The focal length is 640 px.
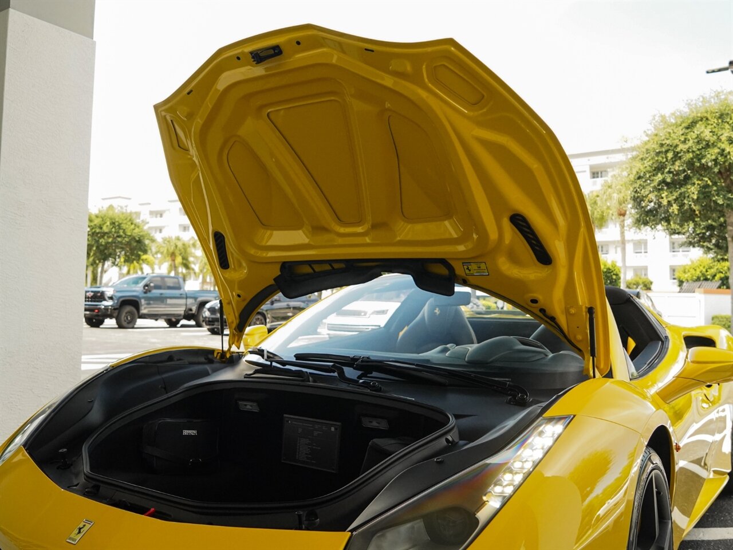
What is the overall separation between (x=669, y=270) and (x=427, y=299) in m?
57.9

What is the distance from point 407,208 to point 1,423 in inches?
129

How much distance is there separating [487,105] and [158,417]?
1730 millimetres

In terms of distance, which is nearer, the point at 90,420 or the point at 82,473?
the point at 82,473

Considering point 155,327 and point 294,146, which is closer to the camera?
point 294,146

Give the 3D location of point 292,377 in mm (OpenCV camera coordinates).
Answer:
(-302, 420, 2635)

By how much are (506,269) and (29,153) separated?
137 inches

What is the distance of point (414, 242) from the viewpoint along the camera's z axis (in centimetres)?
239

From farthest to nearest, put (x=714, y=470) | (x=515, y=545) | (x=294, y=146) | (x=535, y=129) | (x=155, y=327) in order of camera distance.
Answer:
(x=155, y=327), (x=714, y=470), (x=294, y=146), (x=535, y=129), (x=515, y=545)

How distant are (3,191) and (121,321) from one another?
1652cm

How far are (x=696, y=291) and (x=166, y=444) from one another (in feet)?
97.3

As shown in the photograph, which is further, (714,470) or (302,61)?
(714,470)

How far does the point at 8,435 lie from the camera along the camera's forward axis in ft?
13.8

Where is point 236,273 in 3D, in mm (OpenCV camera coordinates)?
(-579, -6, 2852)

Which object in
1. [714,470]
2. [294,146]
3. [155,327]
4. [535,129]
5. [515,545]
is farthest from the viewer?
[155,327]

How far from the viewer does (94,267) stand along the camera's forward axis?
5000 centimetres

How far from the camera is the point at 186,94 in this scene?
228 cm

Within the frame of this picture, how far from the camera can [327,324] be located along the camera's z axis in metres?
3.31

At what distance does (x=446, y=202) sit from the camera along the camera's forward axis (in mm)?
2275

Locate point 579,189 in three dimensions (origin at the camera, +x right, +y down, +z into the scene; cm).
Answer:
(68, -27, 206)

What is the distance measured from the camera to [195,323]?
23.0 meters

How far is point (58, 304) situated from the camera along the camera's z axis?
4395mm

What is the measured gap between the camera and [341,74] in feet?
6.60
